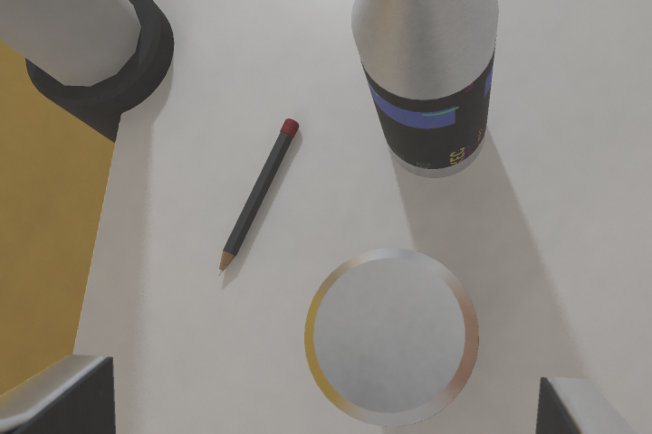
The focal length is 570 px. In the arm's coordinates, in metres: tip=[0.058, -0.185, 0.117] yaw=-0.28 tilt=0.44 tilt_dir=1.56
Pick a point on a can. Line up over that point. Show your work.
Can: pixel (391, 337)
Spot straight below the gripper: (377, 399)
Error right in the image ~ 0.003 m
Error up in the image ~ 0.018 m
Image right, in the arm's axes = (cos(yaw), sin(yaw)) = (cos(-0.28), sin(-0.28)) = (0.961, -0.276)
Image up, in the arm's axes = (-sin(yaw), cos(yaw)) = (0.276, 0.961)
Move = error right * image right + error up * image up = 0.003 * (0.961, -0.276) + 0.018 * (0.276, 0.961) = (0.008, 0.016) m
Target = tip + move = (0.058, -0.185) + (0.008, 0.016) = (0.066, -0.169) m
Length of the move = sqrt(0.008**2 + 0.016**2) = 0.018 m
Lined up to begin with (within 0.02 m)? 0.018 < 0.02, so yes
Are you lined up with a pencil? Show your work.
Pencil: pixel (258, 193)
Spot straight below the gripper: (377, 399)
Error right in the image ~ -0.090 m
Error up in the image ~ 0.102 m
Image right, in the arm's axes = (cos(yaw), sin(yaw)) = (cos(-0.28), sin(-0.28)) = (0.961, -0.276)
Image up, in the arm's axes = (-sin(yaw), cos(yaw)) = (0.276, 0.961)
Move = error right * image right + error up * image up = -0.090 * (0.961, -0.276) + 0.102 * (0.276, 0.961) = (-0.058, 0.123) m
Target = tip + move = (0.058, -0.185) + (-0.058, 0.123) = (0.000, -0.062) m
Length of the move = sqrt((-0.058)**2 + 0.123**2) = 0.136 m
Lined up (within 0.02 m)? 0.136 >= 0.02, so no
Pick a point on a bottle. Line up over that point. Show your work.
Bottle: pixel (429, 77)
Spot straight below the gripper: (377, 399)
Error right in the image ~ 0.012 m
Error up in the image ~ 0.115 m
Image right, in the arm's axes = (cos(yaw), sin(yaw)) = (cos(-0.28), sin(-0.28)) = (0.961, -0.276)
Image up, in the arm's axes = (-sin(yaw), cos(yaw)) = (0.276, 0.961)
Move = error right * image right + error up * image up = 0.012 * (0.961, -0.276) + 0.115 * (0.276, 0.961) = (0.043, 0.107) m
Target = tip + move = (0.058, -0.185) + (0.043, 0.107) = (0.101, -0.078) m
Length of the move = sqrt(0.043**2 + 0.107**2) = 0.115 m
Lined up to begin with (within 0.02 m)? 0.115 >= 0.02, so no
